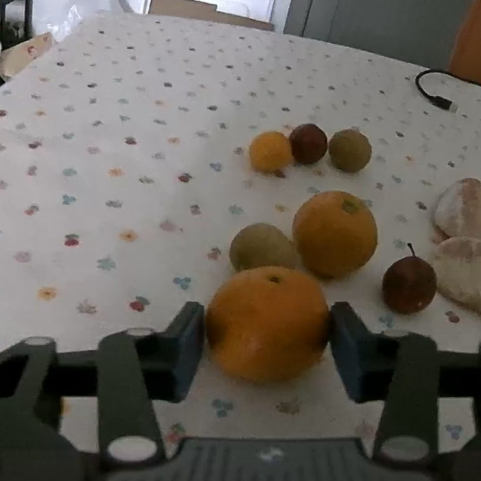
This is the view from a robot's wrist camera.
### If the large orange seen at 269,316 were turned to face toward the brownish-green fruit seen at 349,147, which way would it face in the image, left or right?
right

### In a left-right flipped copy of this picture, which side would the large orange seen at 269,316 be on relative to the brownish-green fruit seen at 349,147, right or left?
right

### If an ultrasonic sensor beside the lens pinged both, which echo would return last: the large orange seen at 269,316 or the brownish-green fruit seen at 349,147?
the brownish-green fruit

